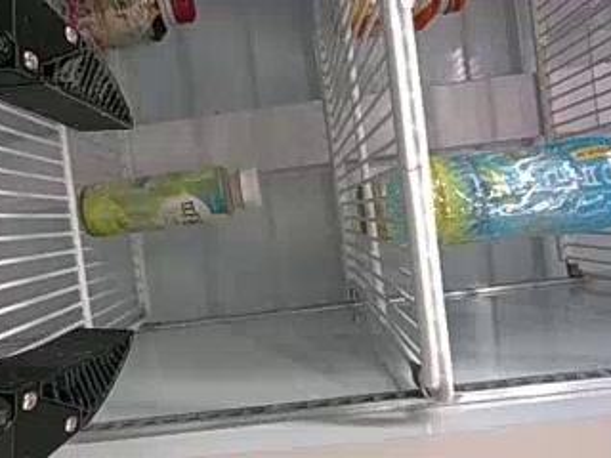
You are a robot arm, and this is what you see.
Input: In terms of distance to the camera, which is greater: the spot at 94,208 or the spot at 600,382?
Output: spot at 94,208
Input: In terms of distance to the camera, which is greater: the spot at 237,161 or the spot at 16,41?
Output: spot at 237,161
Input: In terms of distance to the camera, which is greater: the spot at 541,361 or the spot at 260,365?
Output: spot at 260,365
